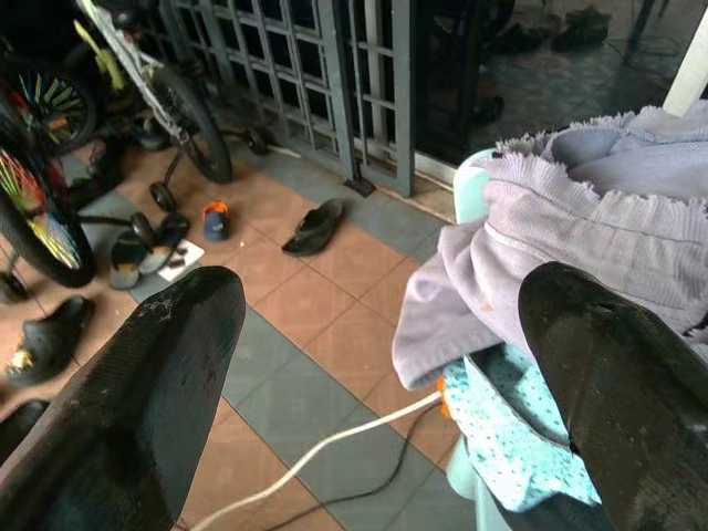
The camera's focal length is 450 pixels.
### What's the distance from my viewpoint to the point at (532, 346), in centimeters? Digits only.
10

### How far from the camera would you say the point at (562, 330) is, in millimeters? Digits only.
83

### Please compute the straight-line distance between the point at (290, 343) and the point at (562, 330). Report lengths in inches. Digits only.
37

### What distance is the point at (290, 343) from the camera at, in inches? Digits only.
39

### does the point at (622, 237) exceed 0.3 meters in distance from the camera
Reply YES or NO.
NO

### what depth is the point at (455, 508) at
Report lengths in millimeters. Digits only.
779

